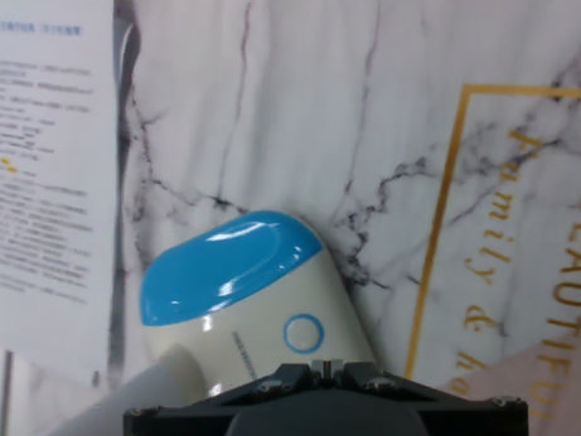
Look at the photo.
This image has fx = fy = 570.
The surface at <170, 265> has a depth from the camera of 40.7 centimeters.
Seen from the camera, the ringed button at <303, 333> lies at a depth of 36.6 centimeters.
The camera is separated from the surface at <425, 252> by 35.2 centimeters.
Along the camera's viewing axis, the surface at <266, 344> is 37.8 centimeters out.
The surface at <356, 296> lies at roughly 37.9 centimeters from the camera.
